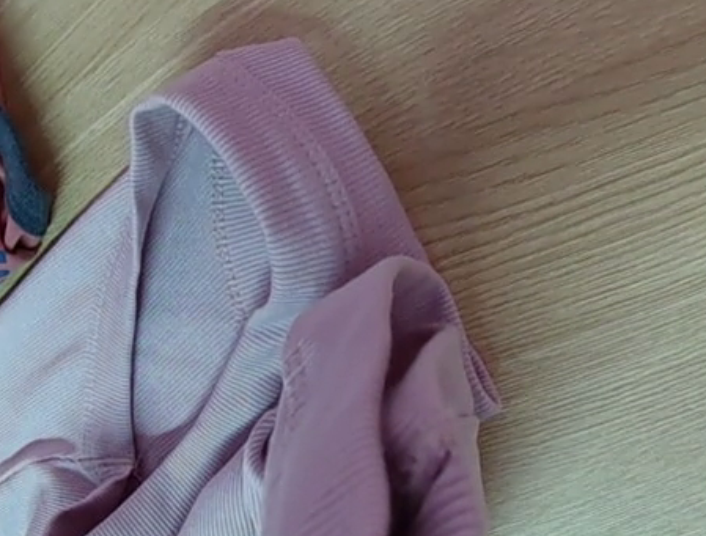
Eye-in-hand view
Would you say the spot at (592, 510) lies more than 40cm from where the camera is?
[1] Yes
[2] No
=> 2
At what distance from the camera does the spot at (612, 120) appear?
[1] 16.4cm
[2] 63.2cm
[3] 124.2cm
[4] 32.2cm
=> 1
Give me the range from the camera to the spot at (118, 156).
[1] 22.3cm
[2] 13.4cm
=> 1
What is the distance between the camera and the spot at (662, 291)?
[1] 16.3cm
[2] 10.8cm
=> 1
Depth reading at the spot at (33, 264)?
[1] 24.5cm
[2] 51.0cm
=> 1
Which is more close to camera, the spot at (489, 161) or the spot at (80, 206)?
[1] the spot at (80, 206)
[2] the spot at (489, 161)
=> 2
